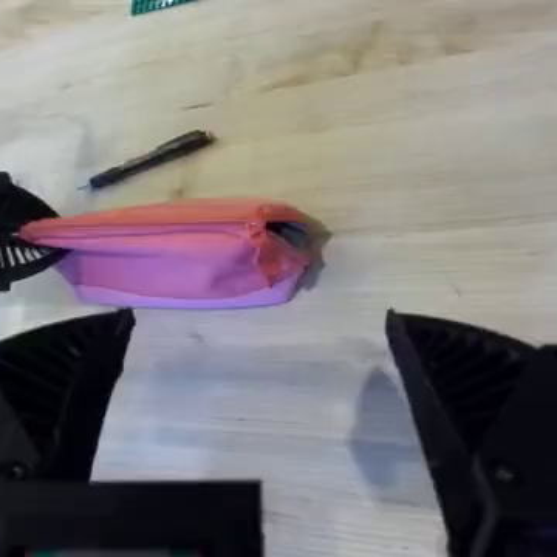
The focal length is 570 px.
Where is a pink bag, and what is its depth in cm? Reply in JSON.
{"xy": [191, 252], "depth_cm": 39.0}
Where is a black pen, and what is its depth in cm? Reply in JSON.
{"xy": [191, 141], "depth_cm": 49.9}
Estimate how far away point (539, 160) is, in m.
0.38
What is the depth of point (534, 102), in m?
0.39
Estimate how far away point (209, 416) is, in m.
0.44
